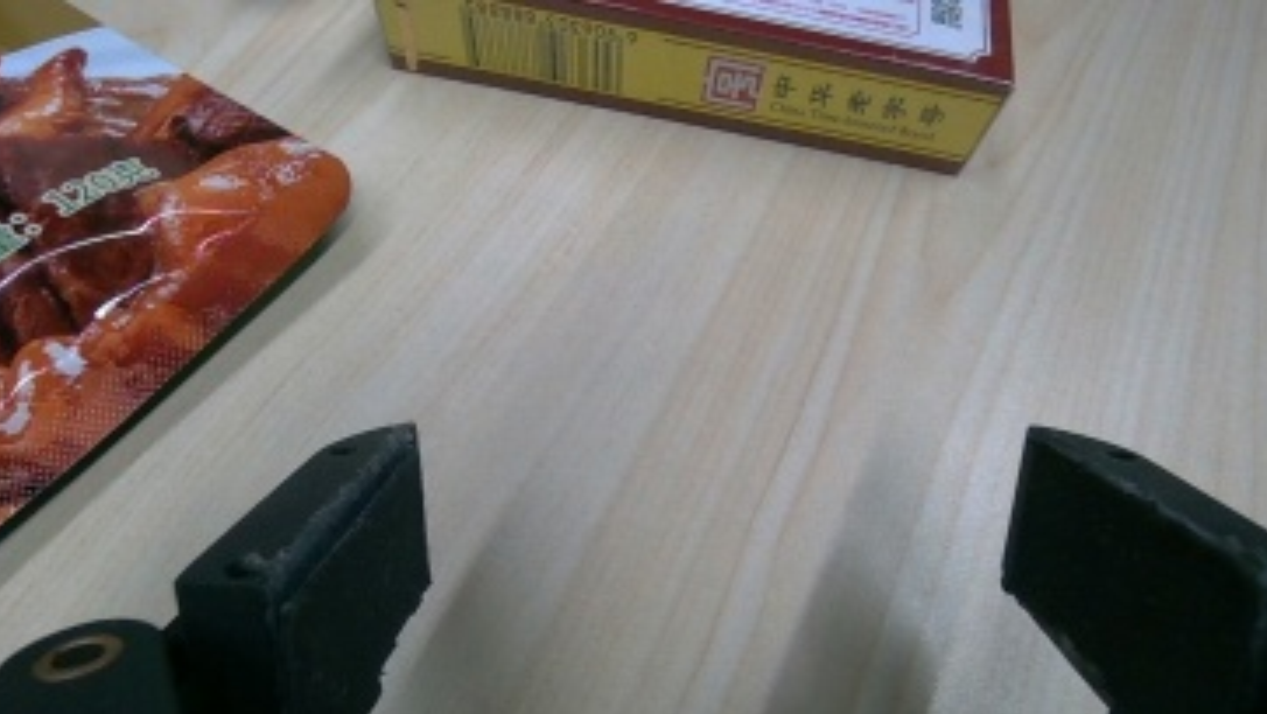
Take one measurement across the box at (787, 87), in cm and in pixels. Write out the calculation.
Physical span ≈ 10.0 cm
Opposite edges: (498, 87), (1009, 87)
Apparent span = 1009 − 498 = 511 px
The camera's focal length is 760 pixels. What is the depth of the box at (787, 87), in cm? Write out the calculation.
Depth = focal length × physical span / apparent span = 760 × 10.0 / 511 = 14.9 cm
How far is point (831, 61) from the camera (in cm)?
14.1
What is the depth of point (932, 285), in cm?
14.6
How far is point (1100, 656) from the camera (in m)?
0.079
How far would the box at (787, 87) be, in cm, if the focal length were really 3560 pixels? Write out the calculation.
Depth = focal length × physical span / apparent span = 3560 × 10.0 / 511 = 69.7 cm
